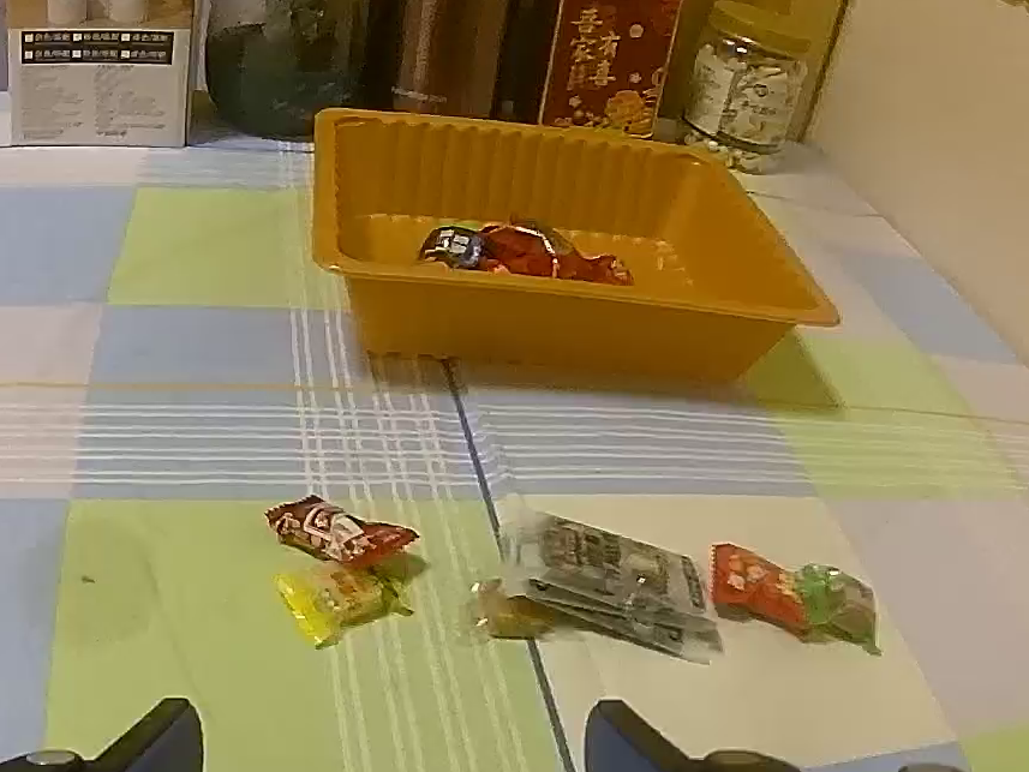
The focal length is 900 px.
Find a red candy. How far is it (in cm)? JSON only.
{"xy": [316, 526], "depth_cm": 34.0}
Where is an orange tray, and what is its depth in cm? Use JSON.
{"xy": [723, 310], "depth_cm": 40.8}
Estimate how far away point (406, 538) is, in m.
0.34
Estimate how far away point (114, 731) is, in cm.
28.0
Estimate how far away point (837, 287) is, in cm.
58.6
